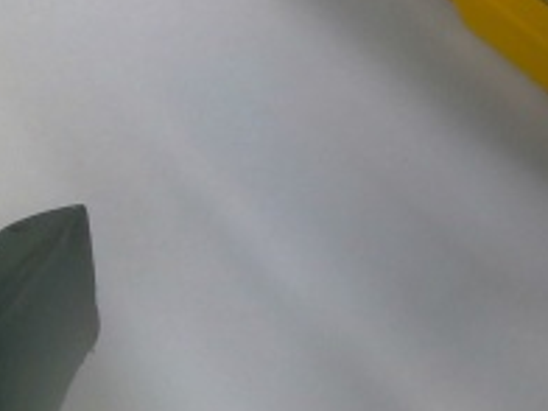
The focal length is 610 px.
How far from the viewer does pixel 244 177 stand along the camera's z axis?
0.791ft

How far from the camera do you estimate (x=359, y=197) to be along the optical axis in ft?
0.758

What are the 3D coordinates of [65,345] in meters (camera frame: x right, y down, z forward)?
(-0.029, 0.019, 0.087)

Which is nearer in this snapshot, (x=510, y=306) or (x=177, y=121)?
(x=510, y=306)

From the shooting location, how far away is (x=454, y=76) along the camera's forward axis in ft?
0.819

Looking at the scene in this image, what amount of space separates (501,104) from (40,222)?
20.2 centimetres

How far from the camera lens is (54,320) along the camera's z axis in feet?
0.273

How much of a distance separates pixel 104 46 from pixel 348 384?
185mm

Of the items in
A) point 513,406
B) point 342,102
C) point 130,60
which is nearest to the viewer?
point 513,406

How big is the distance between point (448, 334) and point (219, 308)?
8.0 cm

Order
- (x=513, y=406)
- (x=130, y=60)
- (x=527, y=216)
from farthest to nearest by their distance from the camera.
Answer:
(x=130, y=60)
(x=527, y=216)
(x=513, y=406)

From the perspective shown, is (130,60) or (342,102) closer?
(342,102)

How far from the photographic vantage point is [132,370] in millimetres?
213

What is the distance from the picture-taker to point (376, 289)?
214 mm

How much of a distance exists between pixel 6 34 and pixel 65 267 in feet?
0.804

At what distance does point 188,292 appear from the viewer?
0.733ft

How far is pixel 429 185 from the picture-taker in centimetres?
22.9

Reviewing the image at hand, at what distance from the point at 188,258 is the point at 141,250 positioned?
0.063 feet

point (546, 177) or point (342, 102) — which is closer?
point (546, 177)

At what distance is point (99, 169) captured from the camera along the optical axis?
9.91 inches

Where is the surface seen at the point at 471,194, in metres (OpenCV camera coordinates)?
(0.074, -0.004, 0.225)

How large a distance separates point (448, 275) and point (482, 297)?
0.045 ft

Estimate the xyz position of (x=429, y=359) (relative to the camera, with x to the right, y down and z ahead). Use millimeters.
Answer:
(52, 51, 201)
